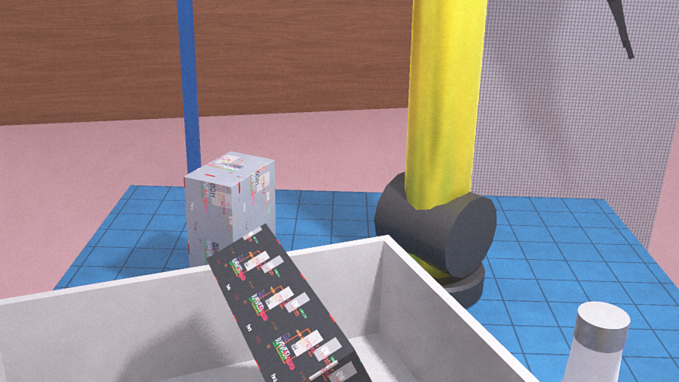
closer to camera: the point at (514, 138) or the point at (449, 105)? Going with the point at (449, 105).
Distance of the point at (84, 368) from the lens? Looks like 67.0 centimeters.
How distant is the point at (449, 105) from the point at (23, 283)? Estimated: 177.5 centimeters.
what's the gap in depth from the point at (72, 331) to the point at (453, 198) About 15.8 centimeters.
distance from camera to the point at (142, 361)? It's 69.2 centimeters away.
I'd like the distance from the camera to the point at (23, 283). 212.2 centimeters.
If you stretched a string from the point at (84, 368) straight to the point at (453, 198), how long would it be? Somewhere around 43.1 centimeters.
